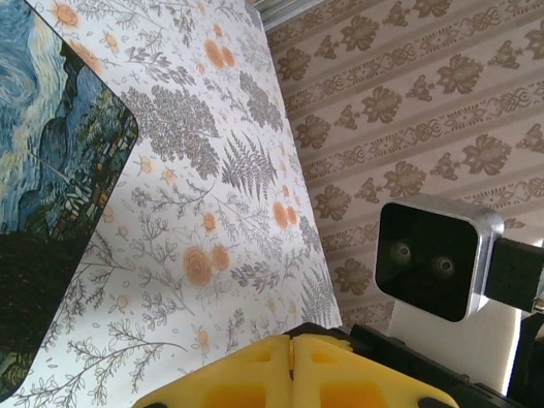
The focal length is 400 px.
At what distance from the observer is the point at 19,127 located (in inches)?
7.23

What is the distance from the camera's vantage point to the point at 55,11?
0.322 metres

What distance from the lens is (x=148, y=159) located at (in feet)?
1.206

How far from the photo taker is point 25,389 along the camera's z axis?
22.4 cm

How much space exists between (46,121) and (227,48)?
0.436 metres

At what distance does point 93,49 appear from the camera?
349 millimetres

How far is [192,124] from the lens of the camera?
0.450 m

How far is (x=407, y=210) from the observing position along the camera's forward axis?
0.153m

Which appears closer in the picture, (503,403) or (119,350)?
(503,403)

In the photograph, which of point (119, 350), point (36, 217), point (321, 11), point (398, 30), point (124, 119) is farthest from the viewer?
point (321, 11)

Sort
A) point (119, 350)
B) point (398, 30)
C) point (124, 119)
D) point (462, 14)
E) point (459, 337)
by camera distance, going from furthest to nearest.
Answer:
point (398, 30), point (462, 14), point (119, 350), point (124, 119), point (459, 337)

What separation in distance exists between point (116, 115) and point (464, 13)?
2.097ft

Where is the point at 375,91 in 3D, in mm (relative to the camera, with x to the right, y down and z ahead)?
(186, -202, 719)

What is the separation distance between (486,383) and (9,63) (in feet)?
0.813

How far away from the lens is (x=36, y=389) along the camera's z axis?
0.750 ft

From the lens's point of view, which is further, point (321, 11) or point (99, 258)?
point (321, 11)

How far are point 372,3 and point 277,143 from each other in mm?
324

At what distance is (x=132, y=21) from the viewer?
0.407m

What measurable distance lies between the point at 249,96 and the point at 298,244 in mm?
235

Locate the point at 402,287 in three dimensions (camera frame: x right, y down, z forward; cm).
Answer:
(5.2, 3.4, 15.9)

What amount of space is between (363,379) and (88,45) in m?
0.362

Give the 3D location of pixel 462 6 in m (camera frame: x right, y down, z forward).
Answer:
(0.317, -0.327, 0.655)

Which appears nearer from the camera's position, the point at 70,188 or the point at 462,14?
the point at 70,188
